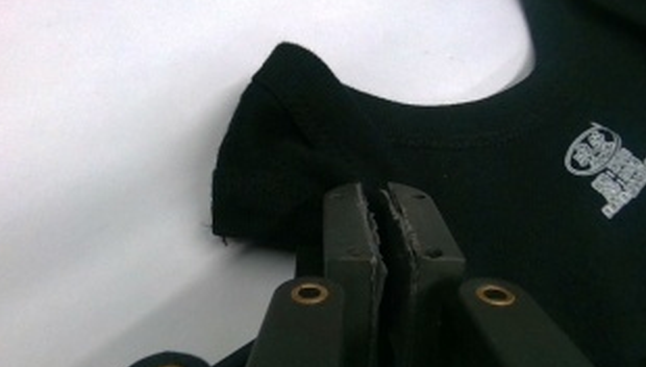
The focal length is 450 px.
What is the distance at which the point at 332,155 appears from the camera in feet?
0.339

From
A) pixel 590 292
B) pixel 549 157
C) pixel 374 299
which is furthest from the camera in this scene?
pixel 549 157

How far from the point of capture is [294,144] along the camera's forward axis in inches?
3.96

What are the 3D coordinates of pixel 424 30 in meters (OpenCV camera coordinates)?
(0.036, -0.054, 0.159)

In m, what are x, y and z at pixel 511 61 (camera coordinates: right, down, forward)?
(0.066, -0.042, 0.156)

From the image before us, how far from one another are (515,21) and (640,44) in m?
0.047

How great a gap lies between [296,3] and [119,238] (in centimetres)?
9.8

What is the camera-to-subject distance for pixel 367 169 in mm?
109

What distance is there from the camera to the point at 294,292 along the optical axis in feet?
0.233

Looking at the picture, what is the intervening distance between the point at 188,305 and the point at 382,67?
0.308 feet

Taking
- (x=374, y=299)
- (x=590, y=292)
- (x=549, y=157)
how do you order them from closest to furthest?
(x=374, y=299) < (x=590, y=292) < (x=549, y=157)

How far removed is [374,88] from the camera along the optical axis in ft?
0.473

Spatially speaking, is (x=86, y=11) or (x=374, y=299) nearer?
(x=374, y=299)

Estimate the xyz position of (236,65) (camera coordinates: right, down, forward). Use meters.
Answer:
(-0.027, -0.037, 0.143)

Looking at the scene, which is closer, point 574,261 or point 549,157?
point 574,261

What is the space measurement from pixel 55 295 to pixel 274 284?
51 mm

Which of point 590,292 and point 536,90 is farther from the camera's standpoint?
point 536,90

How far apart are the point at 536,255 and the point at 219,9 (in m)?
0.123

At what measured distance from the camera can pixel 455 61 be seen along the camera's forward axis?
153 mm

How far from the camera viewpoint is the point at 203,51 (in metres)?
0.144

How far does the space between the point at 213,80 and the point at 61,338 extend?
0.080 metres

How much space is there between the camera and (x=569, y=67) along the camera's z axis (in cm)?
15.2

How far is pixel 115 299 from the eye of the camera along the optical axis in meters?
0.106
